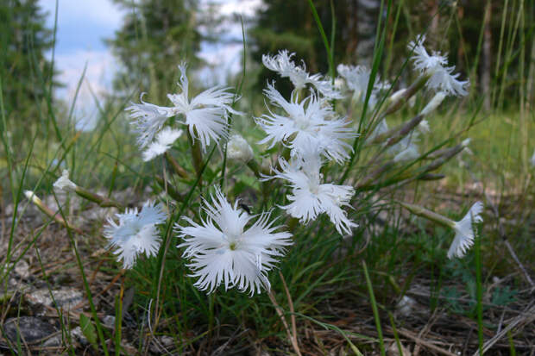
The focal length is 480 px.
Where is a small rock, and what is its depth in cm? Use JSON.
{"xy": [59, 296], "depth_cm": 19.0}
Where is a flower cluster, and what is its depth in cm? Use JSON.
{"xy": [299, 167], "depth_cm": 14.1}
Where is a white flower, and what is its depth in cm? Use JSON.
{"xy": [231, 246], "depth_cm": 13.4}
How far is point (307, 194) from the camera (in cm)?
13.6
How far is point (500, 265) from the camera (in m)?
0.225
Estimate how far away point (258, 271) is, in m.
0.129
